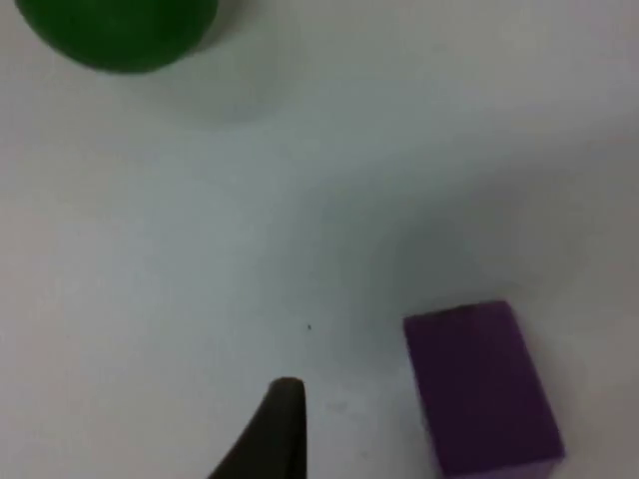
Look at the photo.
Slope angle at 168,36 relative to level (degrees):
53
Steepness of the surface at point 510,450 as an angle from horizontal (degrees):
45
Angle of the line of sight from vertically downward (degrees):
11
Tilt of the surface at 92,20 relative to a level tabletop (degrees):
43
